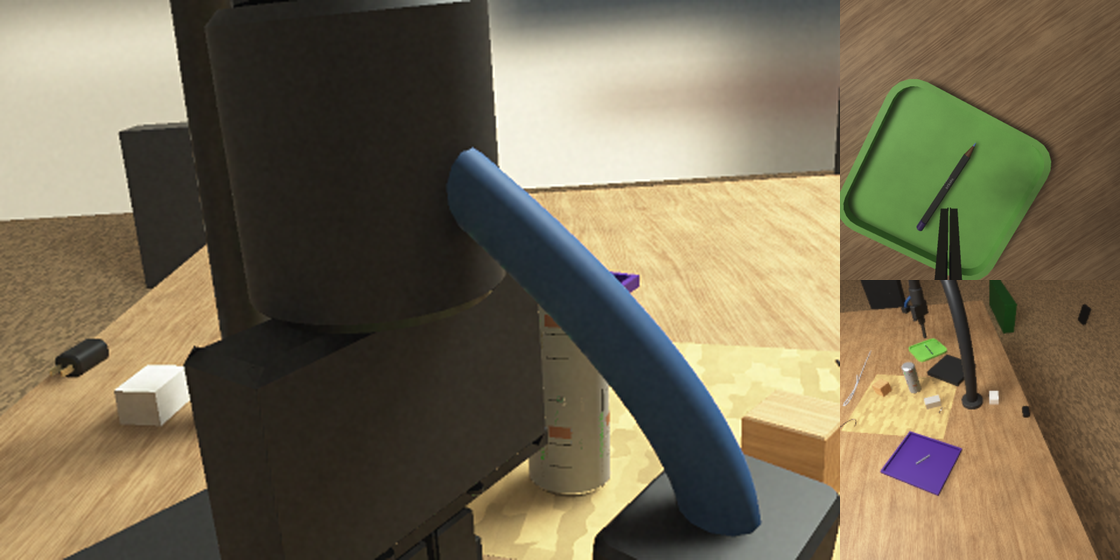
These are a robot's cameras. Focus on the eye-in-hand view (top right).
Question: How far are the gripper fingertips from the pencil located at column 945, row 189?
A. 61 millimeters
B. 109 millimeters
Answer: A

